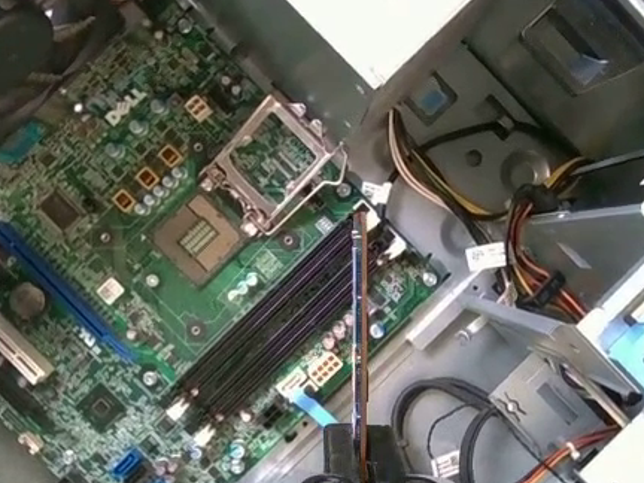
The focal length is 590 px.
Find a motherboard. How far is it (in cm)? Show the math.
Position in the image: (136, 288)
Edges: (3, 421), (322, 132)
Apparent size = sqrt((322 - 3)^2 + (421 - 132)^2) = 430 px
True size: about 25.0 cm
Depth = focal length * true size / apparent size = 590 * 25.0 / 430 = 34.3 cm
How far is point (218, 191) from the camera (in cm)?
34.1
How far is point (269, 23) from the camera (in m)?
0.243
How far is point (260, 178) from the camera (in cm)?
34.1
